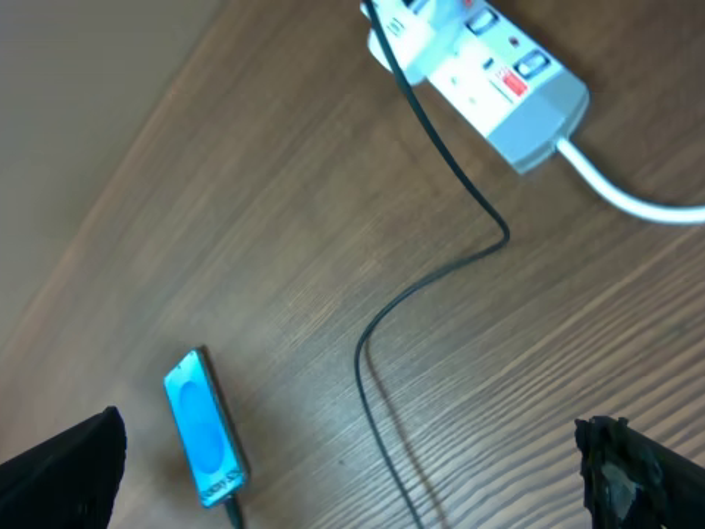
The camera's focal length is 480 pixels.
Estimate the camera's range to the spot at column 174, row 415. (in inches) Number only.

20

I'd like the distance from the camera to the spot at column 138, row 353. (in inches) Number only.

22

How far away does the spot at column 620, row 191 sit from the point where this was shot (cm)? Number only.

29

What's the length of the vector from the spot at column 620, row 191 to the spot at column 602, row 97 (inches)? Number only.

3

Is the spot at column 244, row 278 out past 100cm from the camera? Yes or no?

no

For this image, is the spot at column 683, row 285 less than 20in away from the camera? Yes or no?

yes

